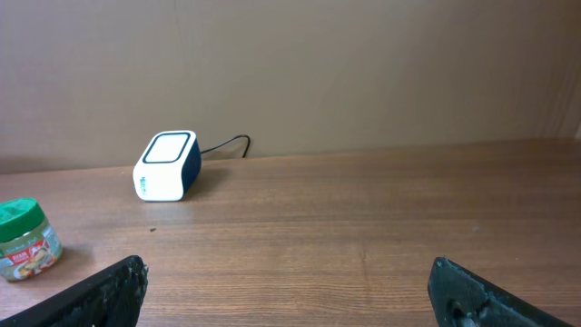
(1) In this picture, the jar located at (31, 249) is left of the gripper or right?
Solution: left
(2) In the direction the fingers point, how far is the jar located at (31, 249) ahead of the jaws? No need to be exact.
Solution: Roughly 0.21 m ahead of the tips.
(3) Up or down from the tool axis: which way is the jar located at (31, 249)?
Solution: Go down.
